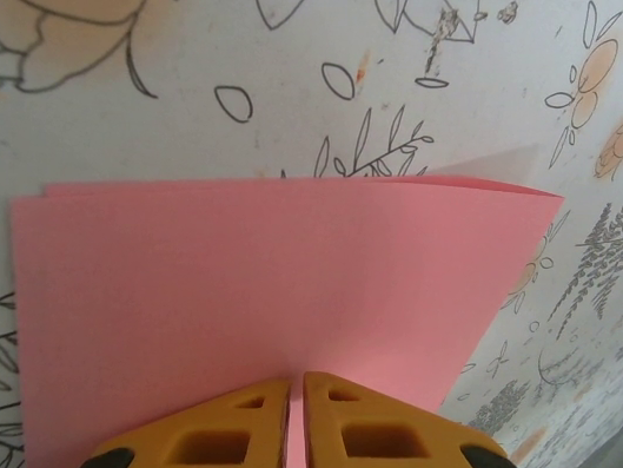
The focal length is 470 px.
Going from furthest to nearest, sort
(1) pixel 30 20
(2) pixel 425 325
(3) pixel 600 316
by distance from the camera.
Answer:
(3) pixel 600 316 > (2) pixel 425 325 > (1) pixel 30 20

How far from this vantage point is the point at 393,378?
116 mm

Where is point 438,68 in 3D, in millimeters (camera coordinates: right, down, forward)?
(20, -26, 73)

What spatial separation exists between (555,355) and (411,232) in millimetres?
159

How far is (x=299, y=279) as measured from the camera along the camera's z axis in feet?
0.25

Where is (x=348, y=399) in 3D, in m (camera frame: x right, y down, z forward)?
(0.006, 0.028, 0.081)

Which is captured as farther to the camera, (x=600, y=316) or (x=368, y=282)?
(x=600, y=316)

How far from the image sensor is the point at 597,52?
9.8cm

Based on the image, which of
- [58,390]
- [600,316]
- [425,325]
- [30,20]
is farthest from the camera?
[600,316]

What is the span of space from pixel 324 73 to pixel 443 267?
0.06 meters

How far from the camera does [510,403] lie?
20.7cm

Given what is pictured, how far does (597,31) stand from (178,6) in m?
0.09

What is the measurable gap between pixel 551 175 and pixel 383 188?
0.200ft

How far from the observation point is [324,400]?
0.08 metres

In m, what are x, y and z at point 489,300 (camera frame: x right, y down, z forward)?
(0.047, 0.017, 0.125)

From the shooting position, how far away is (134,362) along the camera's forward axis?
0.07 meters

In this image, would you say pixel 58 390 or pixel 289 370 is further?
pixel 289 370

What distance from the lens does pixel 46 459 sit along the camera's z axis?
0.07 m

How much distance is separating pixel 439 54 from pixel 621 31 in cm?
5.6

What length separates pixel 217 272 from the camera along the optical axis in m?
0.07

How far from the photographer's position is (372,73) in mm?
65

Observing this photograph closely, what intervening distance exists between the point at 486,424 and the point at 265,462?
171 mm
